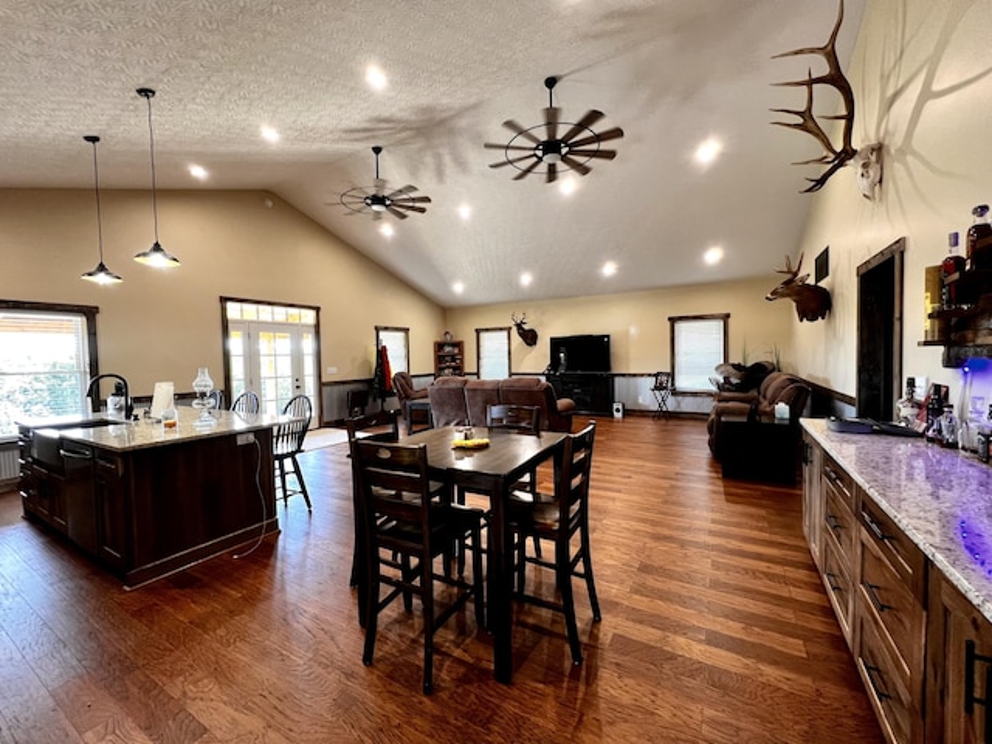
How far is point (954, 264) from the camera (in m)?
1.874
